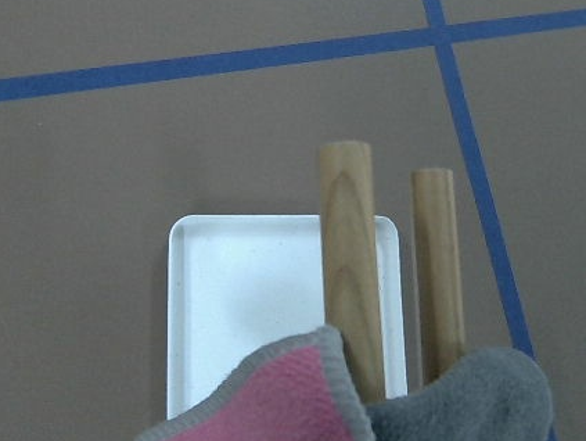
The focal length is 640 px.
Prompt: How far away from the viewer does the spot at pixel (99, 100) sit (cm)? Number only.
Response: 28.6

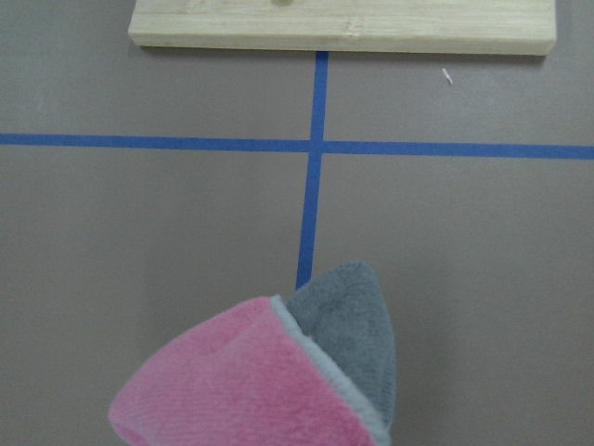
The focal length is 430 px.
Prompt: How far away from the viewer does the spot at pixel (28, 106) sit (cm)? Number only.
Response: 36.4

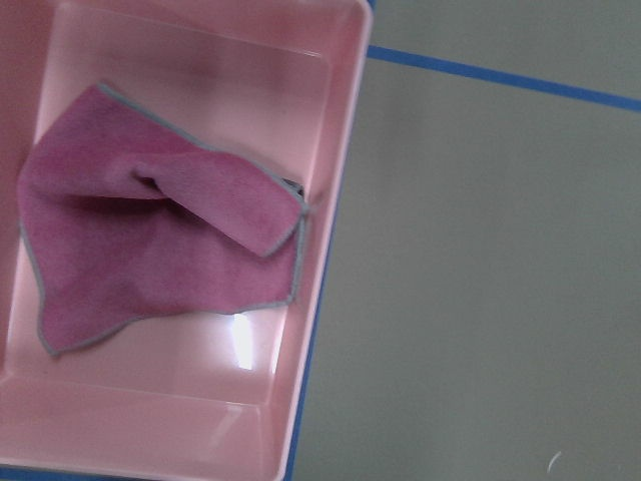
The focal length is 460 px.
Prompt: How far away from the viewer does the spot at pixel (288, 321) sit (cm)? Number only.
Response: 38.1

